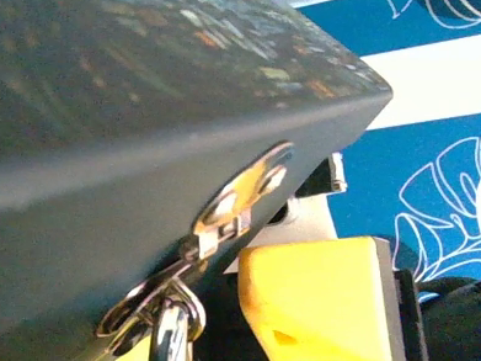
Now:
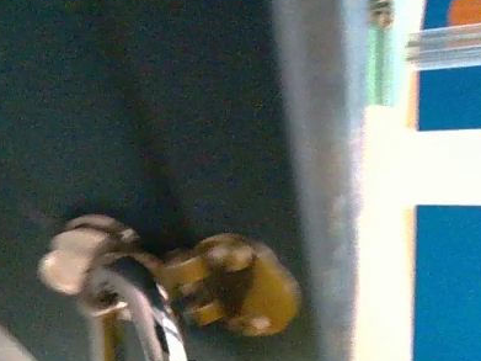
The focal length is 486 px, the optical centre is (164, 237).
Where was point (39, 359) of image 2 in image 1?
out of view
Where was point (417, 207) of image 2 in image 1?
hidden
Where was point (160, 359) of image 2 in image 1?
moved
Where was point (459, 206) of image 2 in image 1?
hidden
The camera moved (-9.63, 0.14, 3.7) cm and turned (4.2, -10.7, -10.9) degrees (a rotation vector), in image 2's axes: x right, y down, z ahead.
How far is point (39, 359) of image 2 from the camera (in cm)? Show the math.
Match in image 1: out of view, so can't triangulate
Depth ≈ 12.1 cm
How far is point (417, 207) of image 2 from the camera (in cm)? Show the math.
Match in image 1: hidden, so can't triangulate
Depth ≈ 66.4 cm
